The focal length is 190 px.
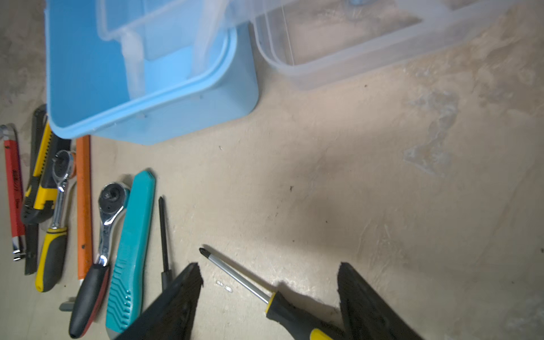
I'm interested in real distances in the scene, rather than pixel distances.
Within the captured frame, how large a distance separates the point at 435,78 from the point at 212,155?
18.8cm

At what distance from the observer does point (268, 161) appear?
16.9 cm

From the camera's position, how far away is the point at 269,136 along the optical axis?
0.171 m

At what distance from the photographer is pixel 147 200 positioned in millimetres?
191

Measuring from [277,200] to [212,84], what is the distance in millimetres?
98

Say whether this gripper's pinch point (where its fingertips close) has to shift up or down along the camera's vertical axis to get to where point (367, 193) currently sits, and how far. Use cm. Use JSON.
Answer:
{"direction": "up", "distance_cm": 3.2}

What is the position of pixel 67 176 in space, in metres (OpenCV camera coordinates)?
(-0.229, 0.009, 0.217)

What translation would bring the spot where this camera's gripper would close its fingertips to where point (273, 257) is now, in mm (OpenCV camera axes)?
(5, 20, 66)

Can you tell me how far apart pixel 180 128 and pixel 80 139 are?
147 mm

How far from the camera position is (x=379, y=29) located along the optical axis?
0.153 m

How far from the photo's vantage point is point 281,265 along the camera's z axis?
158 millimetres

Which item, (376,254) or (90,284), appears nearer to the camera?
(376,254)

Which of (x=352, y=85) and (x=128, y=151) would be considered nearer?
(x=352, y=85)

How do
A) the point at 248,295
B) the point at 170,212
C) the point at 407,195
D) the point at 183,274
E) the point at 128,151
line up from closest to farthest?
the point at 183,274
the point at 407,195
the point at 248,295
the point at 170,212
the point at 128,151

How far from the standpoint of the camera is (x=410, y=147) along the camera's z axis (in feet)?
0.462

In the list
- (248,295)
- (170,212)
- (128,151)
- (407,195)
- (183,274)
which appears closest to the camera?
(183,274)

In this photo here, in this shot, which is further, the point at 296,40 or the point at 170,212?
the point at 170,212

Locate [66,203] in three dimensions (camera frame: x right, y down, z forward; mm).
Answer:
(-242, 40, 228)

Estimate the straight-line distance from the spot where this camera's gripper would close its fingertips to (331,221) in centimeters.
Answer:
7.7

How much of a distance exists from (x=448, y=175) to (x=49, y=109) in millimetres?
297

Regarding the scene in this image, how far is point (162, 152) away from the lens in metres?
0.200

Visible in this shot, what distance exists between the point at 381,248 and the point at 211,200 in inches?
5.67

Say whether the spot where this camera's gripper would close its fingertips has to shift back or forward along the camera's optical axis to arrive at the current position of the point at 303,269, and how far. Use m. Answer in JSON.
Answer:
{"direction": "forward", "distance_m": 0.059}

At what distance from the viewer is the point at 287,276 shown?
156mm

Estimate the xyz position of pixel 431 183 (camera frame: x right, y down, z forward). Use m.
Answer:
(0.115, 0.010, 0.135)

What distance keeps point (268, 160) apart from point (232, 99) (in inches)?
2.19

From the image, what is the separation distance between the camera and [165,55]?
209 millimetres
